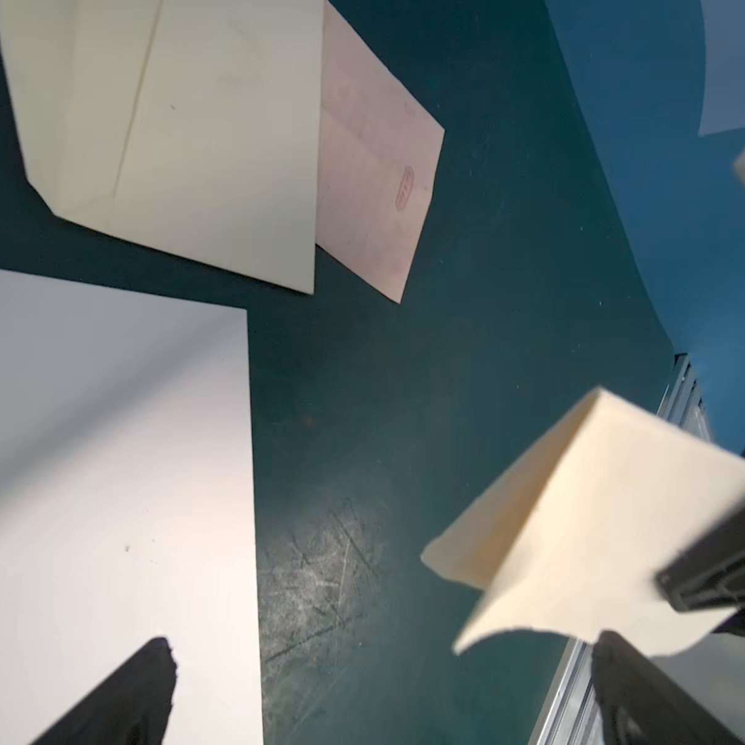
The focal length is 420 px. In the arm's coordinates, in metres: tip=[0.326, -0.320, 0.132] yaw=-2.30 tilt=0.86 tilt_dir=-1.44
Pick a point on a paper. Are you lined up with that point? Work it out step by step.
Paper: pixel (380, 135)
Spot straight below the gripper: (226, 555)
Gap right in the picture ≈ 0.081 m
Gap up in the picture ≈ 0.229 m
Picture right, in the arm's axes = (cos(yaw), sin(yaw)) = (cos(-2.30), sin(-2.30)) = (-0.666, -0.746)
Picture up, in the arm's axes = (-sin(yaw), cos(yaw)) = (0.746, -0.666)
Move = gap right · picture right + gap up · picture up = 0.081 · (-0.666, -0.746) + 0.229 · (0.746, -0.666) = (0.117, -0.213) m
New position = tip + move = (0.326, -0.320) + (0.117, -0.213) = (0.443, -0.533) m
Length of the move = √(0.117² + (-0.213)²) = 0.243 m
Lined up (within 0.02 m)? 0.243 ≥ 0.02, so no
